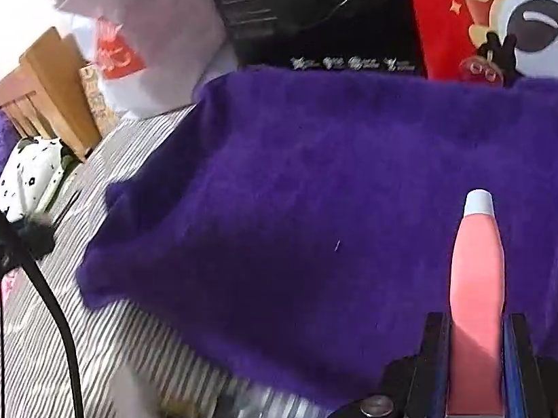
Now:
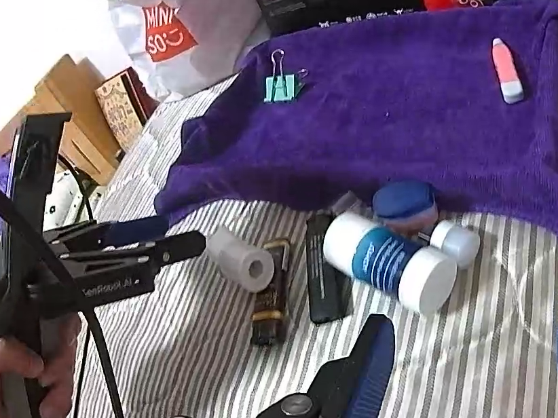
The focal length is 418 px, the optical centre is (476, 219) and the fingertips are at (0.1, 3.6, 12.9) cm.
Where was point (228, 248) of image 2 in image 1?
[128, 413]
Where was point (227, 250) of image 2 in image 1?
[127, 417]
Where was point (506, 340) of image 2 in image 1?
out of view
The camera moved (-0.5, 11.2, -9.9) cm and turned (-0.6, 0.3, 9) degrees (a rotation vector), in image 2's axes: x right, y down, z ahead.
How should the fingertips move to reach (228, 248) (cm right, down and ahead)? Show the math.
Same point in image 1: (128, 413)
Lens distortion: too large to triangulate
Estimated depth ≈ 24.5 cm
Right of the camera ≈ -16.7 cm
Down from the camera ≈ 1.9 cm
From the fingertips = (right, down, depth) − fingertips = (-16.7, 1.9, 24.5) − (0.1, 3.6, 12.9) = (-16.8, -1.7, 11.6) cm
Between the fingers? no
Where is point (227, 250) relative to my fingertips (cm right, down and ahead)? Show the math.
Same point in image 1: (127, 417)
Lens distortion: too large to triangulate
Estimated depth ≈ 24.3 cm
Right of the camera ≈ -16.6 cm
Down from the camera ≈ 2.1 cm
From the fingertips = (right, down, depth) − fingertips = (-16.6, 2.1, 24.3) − (0.1, 3.6, 12.9) = (-16.7, -1.5, 11.4) cm
Between the fingers? no
